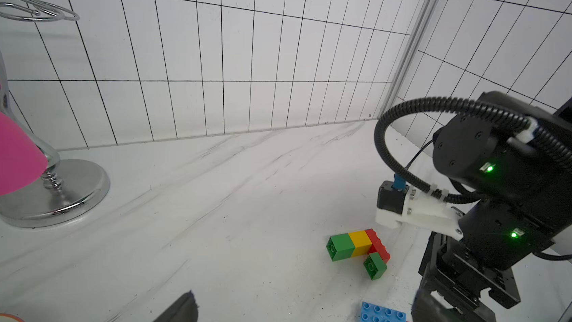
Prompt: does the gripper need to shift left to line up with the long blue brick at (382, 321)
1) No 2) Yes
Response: 1

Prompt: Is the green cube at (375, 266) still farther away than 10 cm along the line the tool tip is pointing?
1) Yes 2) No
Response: 1

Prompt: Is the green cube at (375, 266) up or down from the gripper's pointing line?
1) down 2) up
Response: 1

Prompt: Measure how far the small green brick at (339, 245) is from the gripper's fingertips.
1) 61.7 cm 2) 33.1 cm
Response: 2

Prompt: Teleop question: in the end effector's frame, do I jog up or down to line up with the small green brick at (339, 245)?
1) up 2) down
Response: 2

